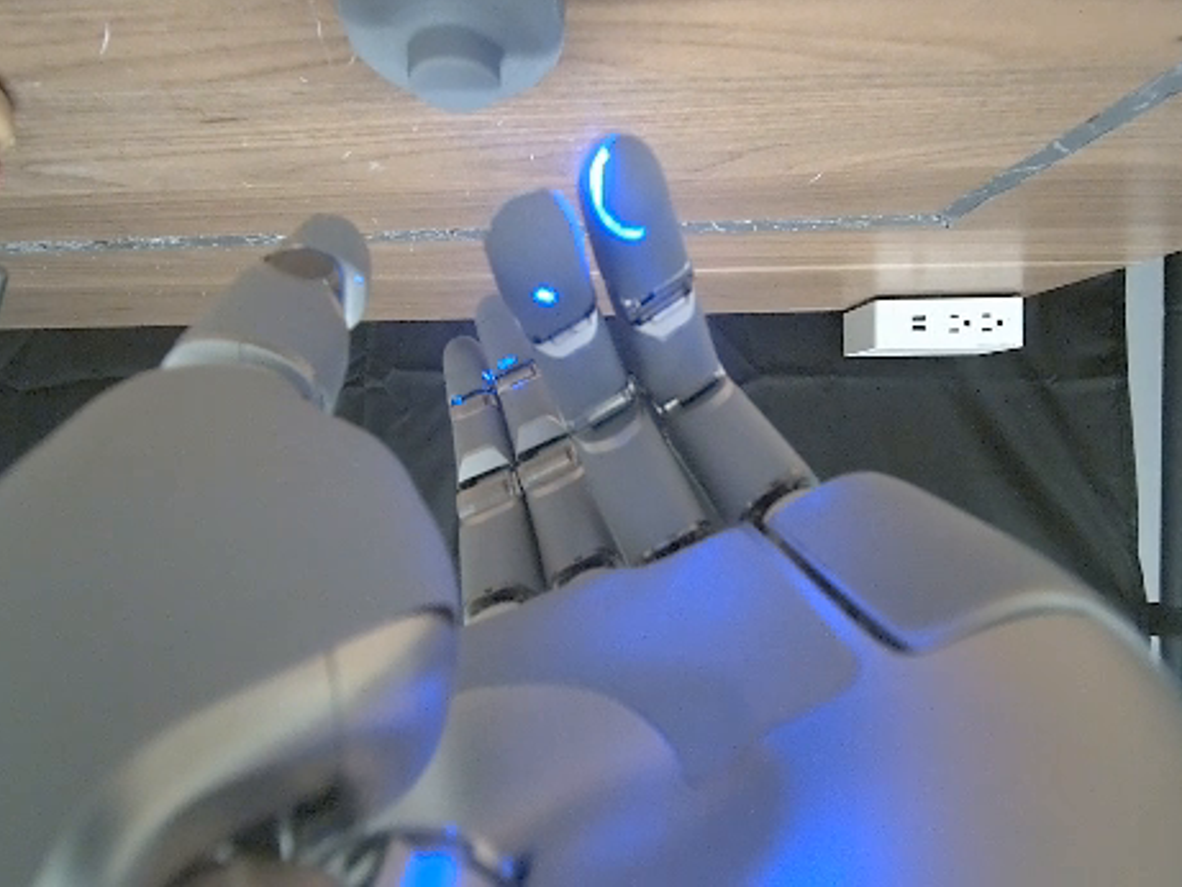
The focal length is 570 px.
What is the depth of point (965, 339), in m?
0.547
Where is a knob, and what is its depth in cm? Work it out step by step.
Pixel: (449, 24)
Edges: (347, 38), (565, 38)
Size in pixels = 565 - 347 = 218 px
Real size ≈ 5.8 cm
Distance = focal length × real size / size in pixels = 570 × 5.8 / 218 = 15.2 cm
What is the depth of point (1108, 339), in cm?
55.0
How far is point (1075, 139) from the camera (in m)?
0.251
